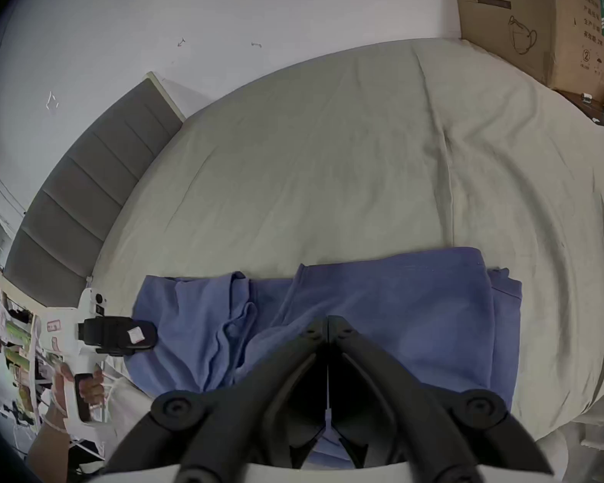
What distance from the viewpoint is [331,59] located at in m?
0.625

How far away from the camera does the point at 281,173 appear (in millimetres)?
325

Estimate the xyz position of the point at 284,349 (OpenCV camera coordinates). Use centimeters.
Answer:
(-0.7, 4.2, 7.8)

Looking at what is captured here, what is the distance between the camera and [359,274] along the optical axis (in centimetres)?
19.1

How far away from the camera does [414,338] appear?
0.462 feet

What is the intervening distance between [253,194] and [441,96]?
1.259ft

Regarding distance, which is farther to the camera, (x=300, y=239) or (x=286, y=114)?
(x=286, y=114)

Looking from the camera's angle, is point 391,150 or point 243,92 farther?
point 243,92

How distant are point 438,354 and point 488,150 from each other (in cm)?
25.9

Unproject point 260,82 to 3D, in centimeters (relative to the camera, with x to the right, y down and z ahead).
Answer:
(-19.5, -66.5, 75.6)

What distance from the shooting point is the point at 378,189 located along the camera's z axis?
23.7cm

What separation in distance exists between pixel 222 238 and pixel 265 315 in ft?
0.476

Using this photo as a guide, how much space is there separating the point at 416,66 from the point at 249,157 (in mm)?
482

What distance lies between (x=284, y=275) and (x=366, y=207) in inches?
4.59

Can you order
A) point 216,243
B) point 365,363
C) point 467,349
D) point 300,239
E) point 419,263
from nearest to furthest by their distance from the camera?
point 365,363 < point 467,349 < point 419,263 < point 300,239 < point 216,243

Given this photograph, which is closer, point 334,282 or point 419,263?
point 419,263

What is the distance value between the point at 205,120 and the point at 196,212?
2.009 ft

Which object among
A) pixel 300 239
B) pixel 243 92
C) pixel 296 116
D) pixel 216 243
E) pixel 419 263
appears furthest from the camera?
pixel 243 92

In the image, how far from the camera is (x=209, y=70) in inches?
31.57

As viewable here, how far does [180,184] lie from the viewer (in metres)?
0.477

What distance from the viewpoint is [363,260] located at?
19.9 centimetres

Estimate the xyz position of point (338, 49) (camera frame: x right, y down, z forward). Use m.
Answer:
(0.136, -0.834, 0.690)

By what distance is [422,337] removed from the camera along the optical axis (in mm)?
138
